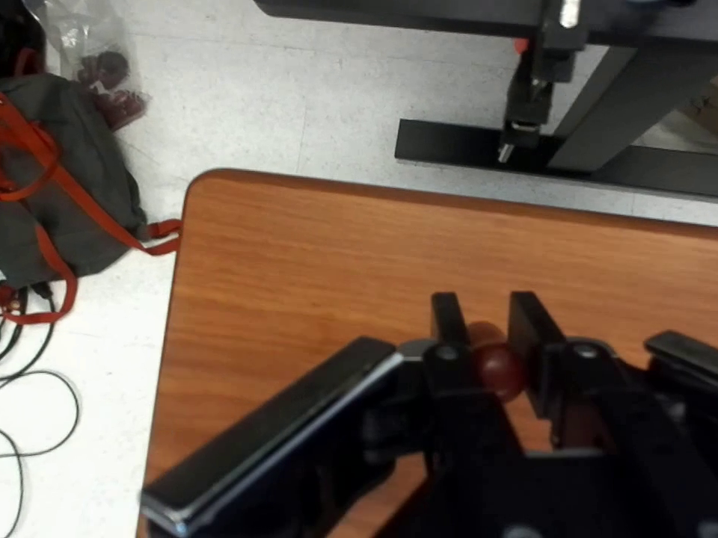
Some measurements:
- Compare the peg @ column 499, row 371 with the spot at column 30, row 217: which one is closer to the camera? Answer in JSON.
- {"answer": "peg @ column 499, row 371"}
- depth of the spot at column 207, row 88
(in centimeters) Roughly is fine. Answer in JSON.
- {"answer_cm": 108}
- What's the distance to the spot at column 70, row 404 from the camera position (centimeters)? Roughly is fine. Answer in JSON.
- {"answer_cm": 118}
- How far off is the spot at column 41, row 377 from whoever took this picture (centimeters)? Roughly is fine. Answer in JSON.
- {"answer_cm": 119}
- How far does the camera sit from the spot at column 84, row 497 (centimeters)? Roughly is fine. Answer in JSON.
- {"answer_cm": 117}
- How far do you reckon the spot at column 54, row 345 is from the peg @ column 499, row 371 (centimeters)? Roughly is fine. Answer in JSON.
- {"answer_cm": 125}
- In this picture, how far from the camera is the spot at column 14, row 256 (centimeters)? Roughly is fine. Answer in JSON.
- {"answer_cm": 108}
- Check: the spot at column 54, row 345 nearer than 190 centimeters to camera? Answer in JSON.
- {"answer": true}
